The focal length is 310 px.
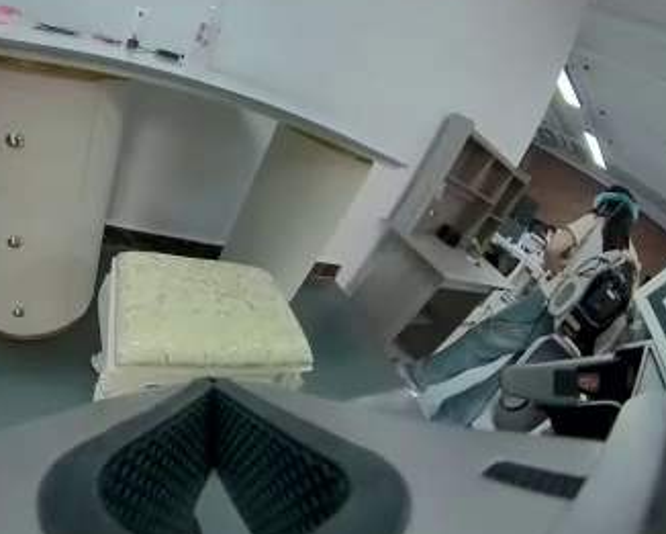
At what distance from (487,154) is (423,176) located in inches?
14.43

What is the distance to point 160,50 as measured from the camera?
661 millimetres

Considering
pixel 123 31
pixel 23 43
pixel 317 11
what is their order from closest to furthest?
pixel 23 43 < pixel 123 31 < pixel 317 11

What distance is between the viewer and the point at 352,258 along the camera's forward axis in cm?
172.6

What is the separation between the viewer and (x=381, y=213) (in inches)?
63.54

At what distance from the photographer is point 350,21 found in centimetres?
93.4

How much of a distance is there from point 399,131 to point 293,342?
112.5cm

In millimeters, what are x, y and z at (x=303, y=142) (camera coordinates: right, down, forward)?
(-58, -298, 716)

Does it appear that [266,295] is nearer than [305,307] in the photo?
Yes

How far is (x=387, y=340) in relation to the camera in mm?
1570

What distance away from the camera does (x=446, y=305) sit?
195.8 centimetres

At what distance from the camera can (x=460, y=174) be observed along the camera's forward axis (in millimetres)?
1636

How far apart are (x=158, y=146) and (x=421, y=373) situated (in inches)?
65.29

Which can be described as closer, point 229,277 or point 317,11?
point 229,277

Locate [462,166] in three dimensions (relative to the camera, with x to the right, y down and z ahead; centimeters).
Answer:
(68.7, -48.9, 161.8)

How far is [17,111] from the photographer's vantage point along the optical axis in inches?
10.64

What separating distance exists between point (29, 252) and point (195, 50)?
0.752m

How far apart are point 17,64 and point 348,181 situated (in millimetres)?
747

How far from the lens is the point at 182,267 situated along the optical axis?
1.755ft

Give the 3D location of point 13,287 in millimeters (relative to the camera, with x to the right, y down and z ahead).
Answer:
(-688, 70, 437)

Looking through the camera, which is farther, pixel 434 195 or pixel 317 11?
pixel 434 195

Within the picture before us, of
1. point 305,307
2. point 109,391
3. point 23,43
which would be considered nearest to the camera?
point 23,43

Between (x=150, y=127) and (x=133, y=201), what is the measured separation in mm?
295
